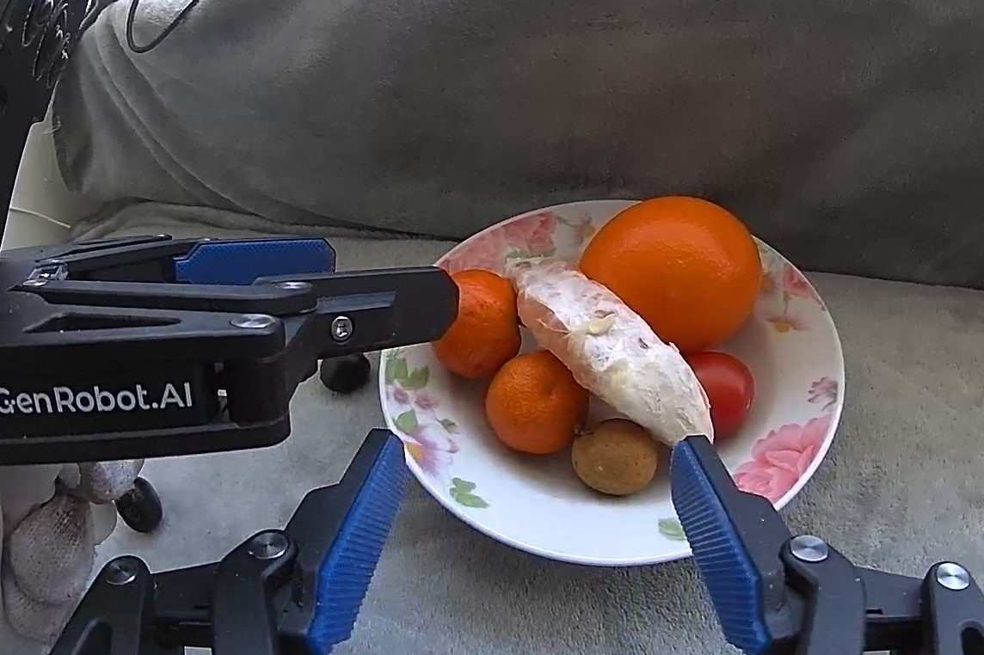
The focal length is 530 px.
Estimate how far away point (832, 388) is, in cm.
16.6
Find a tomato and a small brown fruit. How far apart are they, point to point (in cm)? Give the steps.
Tomato: pixel (728, 388), depth ≈ 17.3 cm
Small brown fruit: pixel (614, 457), depth ≈ 16.2 cm
Offset in the image plane ≈ 4.6 cm
Depth offset = 17.3 - 16.2 = 1.1 cm
Distance = √(offset in the image plane² + depth offset²) = √(4.6² + 1.1²) = 4.7 cm
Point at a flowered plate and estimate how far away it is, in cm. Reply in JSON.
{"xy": [806, 453], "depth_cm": 15.1}
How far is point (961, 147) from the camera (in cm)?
17.6
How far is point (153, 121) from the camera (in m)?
0.296
